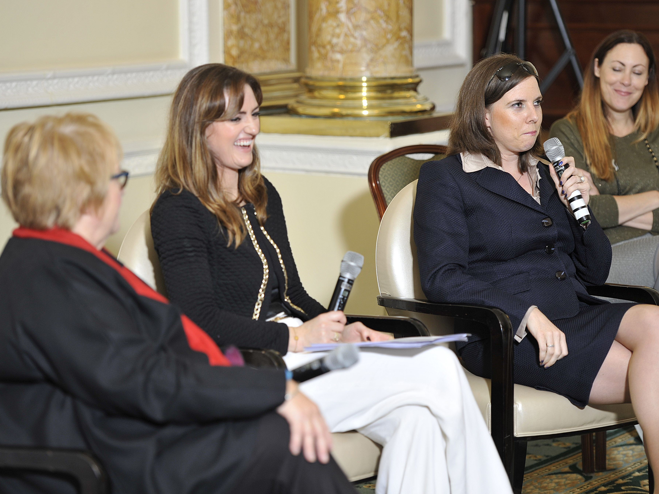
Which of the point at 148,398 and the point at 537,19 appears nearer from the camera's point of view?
the point at 148,398

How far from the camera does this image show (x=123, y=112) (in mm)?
6618

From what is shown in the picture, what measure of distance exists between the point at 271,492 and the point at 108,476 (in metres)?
0.35

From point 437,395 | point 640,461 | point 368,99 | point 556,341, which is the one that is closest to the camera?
point 437,395

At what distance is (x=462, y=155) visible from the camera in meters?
4.87

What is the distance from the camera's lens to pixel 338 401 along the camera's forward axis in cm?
374

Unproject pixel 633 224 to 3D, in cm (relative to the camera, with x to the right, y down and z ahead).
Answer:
(105, -8, 601)

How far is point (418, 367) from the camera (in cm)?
380

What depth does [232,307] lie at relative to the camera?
4068 millimetres

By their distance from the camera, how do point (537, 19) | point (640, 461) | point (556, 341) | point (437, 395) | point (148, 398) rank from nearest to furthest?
point (148, 398) → point (437, 395) → point (556, 341) → point (640, 461) → point (537, 19)

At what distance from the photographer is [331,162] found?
7160 mm

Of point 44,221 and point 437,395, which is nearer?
point 44,221

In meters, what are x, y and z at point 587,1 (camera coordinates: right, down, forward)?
(1.57, -1.50, 10.66)

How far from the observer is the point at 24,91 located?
230 inches

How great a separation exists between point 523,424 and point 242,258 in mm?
793

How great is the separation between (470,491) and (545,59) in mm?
7592

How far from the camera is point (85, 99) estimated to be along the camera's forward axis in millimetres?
6228

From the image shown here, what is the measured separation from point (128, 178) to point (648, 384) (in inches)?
93.3

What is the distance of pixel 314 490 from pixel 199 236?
1.16 m

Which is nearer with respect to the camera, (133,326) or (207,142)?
(133,326)

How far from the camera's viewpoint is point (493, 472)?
3717 millimetres

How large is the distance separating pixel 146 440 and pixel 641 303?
227 centimetres

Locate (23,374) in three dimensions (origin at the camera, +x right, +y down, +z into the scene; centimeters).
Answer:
(-49, 20, 279)
